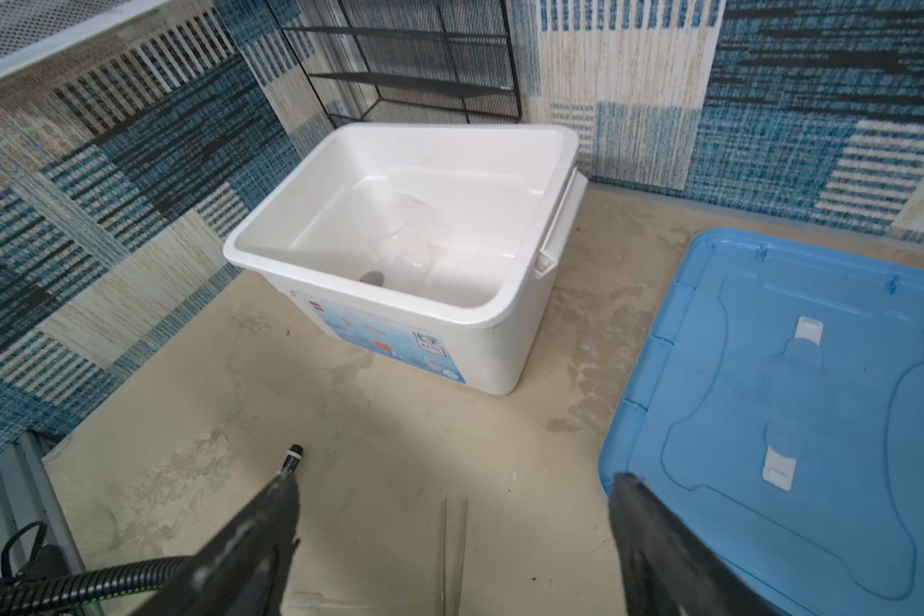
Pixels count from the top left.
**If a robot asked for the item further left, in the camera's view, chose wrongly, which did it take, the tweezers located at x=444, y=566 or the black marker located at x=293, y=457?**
the tweezers

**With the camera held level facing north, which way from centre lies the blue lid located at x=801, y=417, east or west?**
east

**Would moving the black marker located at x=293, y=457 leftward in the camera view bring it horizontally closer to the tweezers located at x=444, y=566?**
no

